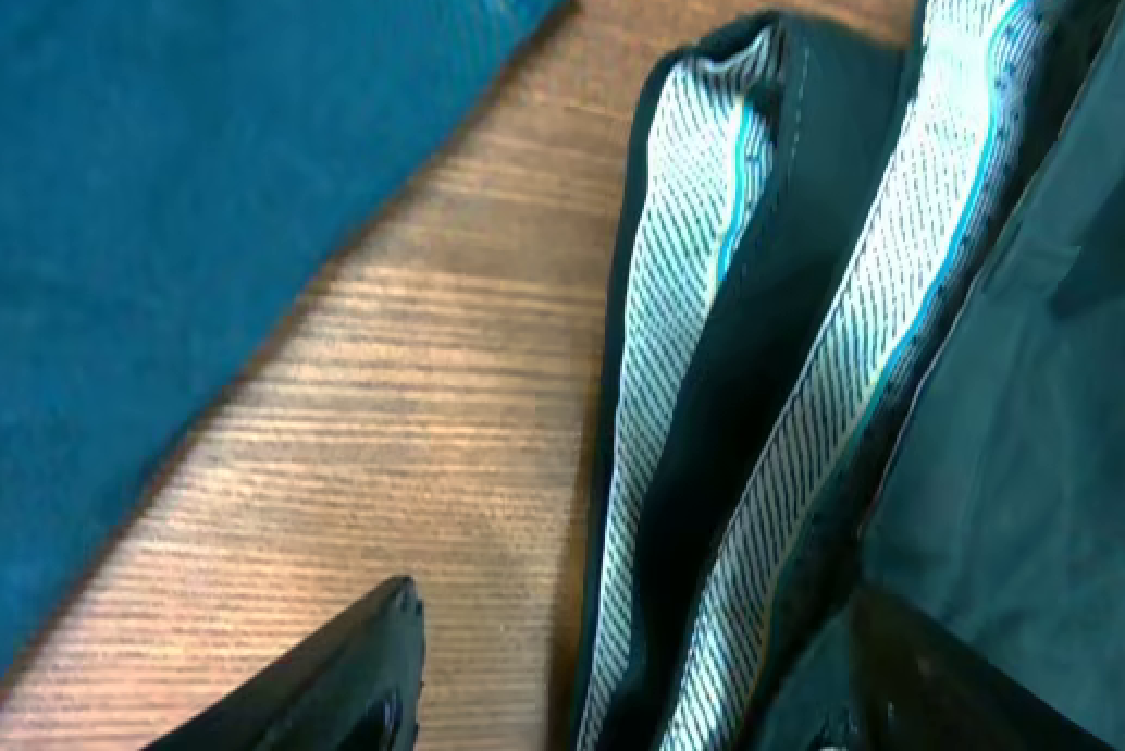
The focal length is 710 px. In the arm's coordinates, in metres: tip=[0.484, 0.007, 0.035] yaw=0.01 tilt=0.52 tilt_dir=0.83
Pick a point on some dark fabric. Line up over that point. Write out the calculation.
Dark fabric: pixel (196, 109)
Where the gripper would land: (546, 510)
Offset right in the image ≈ -0.056 m
Offset up in the image ≈ 0.070 m
Image right, in the arm's axes = (cos(yaw), sin(yaw)) = (cos(0.01), sin(0.01)) = (1.000, 0.010)
Image up, in the arm's axes = (-sin(yaw), cos(yaw)) = (-0.010, 1.000)
Move = offset right · image right + offset up · image up = -0.056 · (1.000, 0.010) + 0.070 · (-0.010, 1.000) = (-0.057, 0.069) m
Goal = tip + move = (0.484, 0.007) + (-0.057, 0.069) = (0.427, 0.076) m
Length of the move = √((-0.057)² + 0.069²) = 0.089 m
Lined up before moving (within 0.02 m)? 0.089 ≥ 0.02, so no
